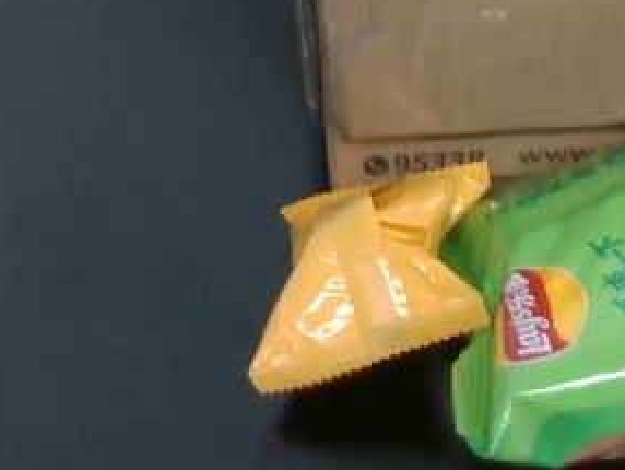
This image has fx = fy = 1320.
whats closer to the camera the surface at (95, 151) or the surface at (33, 333)
1) the surface at (95, 151) 2) the surface at (33, 333)
Answer:
2
I want to know how far the black table at pixel (75, 324) is from the camera.
1) 210 mm 2) 420 mm
Answer:
2
Quick check: how far is the surface at (136, 47) from the black table at pixel (75, 324)?
1) 77 mm 2) 38 mm 3) 154 mm
Answer:
3
Going by depth from the camera, is the surface at (298, 237) the nearer one relative to the surface at (136, 47)?
1) No 2) Yes
Answer:
2
Quick one: depth of the surface at (22, 287)?
1) 136 mm 2) 76 mm 3) 433 mm 4) 243 mm
Answer:
3
Looking at this photo, what's the depth of the surface at (75, 455)?
1) 1033 mm 2) 233 mm 3) 629 mm 4) 383 mm
Answer:
4
